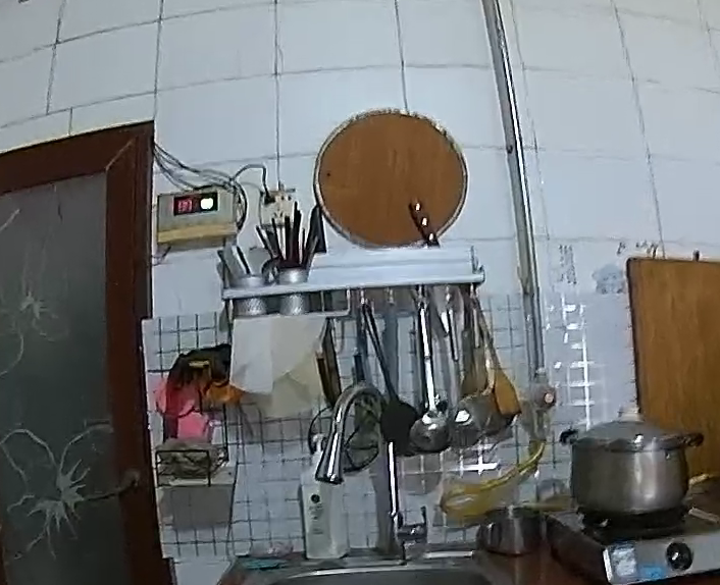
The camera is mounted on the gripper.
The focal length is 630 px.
spatial distance the surface at column 216, row 244 to the surface at column 159, row 441 - 0.50m
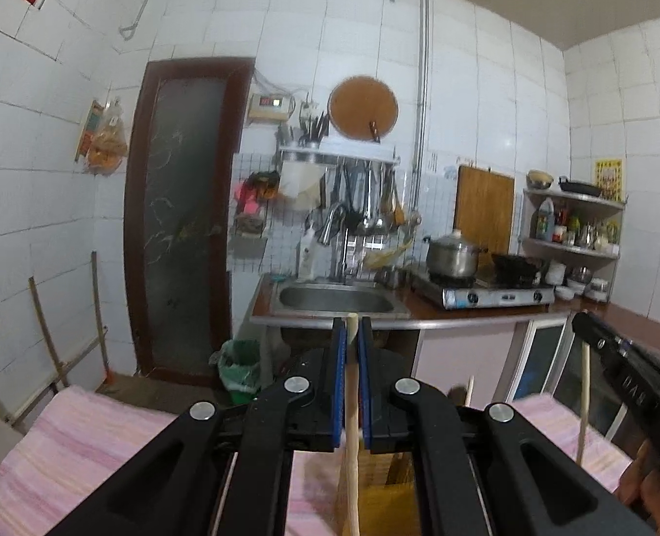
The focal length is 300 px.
spatial distance the surface at column 297, row 100 to the surface at column 230, row 318 - 1.19m
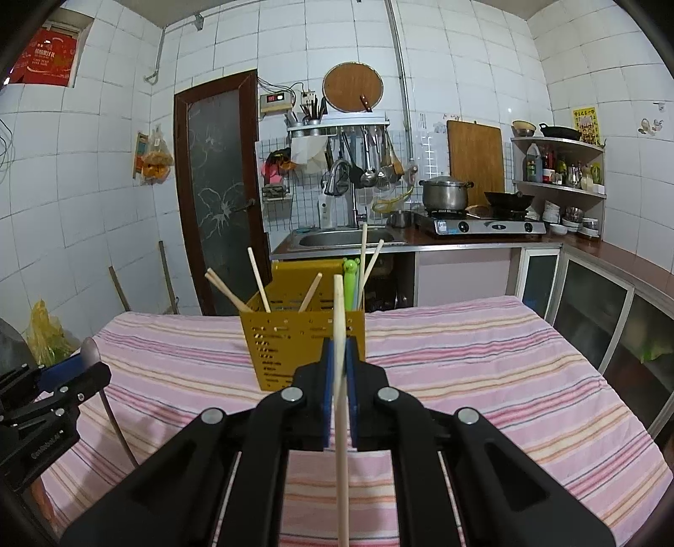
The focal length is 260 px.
spatial distance the surface at column 315, row 108 to the surface at column 481, row 134 - 1.09m
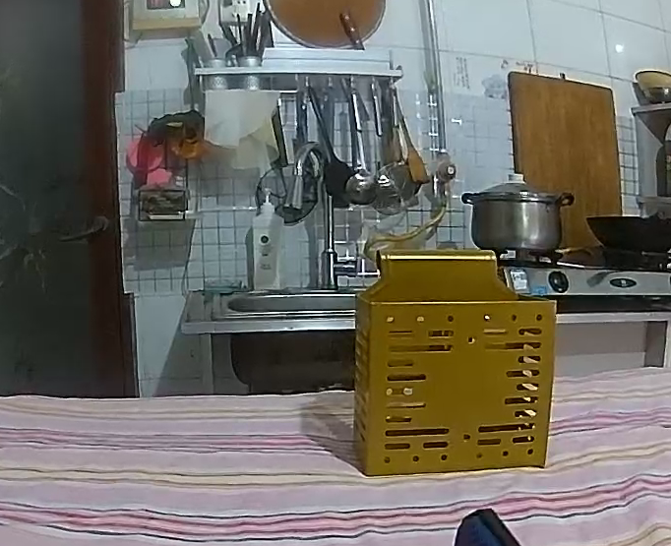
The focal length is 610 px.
spatial distance the surface at column 140, row 69 to the surface at column 601, row 137 - 1.51m
